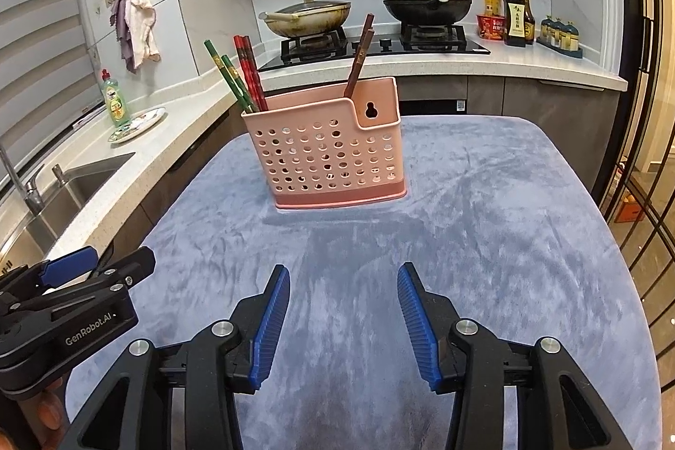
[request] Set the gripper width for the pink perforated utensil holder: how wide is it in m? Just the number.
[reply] 0.178
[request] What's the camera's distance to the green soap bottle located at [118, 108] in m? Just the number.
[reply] 0.763
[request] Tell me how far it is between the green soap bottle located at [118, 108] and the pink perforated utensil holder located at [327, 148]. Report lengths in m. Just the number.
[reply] 0.923
